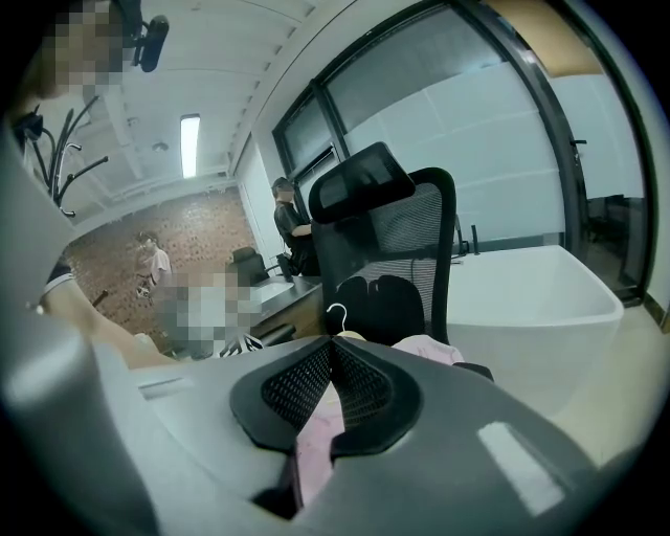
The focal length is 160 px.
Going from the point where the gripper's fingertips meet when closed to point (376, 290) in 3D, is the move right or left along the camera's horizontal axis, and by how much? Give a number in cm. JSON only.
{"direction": "right", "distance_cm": 13.5}

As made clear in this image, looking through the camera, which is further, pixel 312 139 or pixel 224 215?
pixel 224 215

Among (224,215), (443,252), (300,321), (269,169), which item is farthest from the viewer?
(224,215)

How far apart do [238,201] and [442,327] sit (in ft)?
11.530

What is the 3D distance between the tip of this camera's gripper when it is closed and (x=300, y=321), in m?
0.619

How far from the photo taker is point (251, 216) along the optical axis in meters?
2.653

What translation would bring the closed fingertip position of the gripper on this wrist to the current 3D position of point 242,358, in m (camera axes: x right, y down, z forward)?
(-0.035, -0.010, -0.048)

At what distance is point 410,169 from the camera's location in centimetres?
106.0

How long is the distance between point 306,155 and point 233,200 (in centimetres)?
185.5

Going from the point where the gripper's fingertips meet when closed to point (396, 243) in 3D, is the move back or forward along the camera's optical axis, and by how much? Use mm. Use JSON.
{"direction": "forward", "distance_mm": 329}

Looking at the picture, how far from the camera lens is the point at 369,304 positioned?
1.686ft

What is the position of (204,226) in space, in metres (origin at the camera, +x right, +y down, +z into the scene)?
(-2.333, -0.659, 2.306)

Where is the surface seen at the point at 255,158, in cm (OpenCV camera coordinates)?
(-113.5, -149.3, 186.7)

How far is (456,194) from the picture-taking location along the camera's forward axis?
91.5cm

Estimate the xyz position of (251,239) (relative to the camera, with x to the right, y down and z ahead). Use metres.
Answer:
(-1.664, -0.485, 2.900)

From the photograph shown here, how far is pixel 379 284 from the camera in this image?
1.585 feet

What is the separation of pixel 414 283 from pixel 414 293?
0.100 feet

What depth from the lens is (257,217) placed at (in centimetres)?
250.0

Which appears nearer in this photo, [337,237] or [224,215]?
[337,237]

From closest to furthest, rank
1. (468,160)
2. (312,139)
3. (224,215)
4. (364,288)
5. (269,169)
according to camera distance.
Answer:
1. (364,288)
2. (468,160)
3. (312,139)
4. (269,169)
5. (224,215)

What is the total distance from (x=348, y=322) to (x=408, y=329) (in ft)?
0.749

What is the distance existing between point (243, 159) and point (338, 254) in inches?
111.59

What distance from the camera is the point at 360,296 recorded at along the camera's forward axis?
1.749 feet

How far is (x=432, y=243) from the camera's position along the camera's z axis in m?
0.369

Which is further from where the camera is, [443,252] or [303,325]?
[303,325]

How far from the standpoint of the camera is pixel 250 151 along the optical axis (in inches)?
75.21

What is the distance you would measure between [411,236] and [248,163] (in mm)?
2778
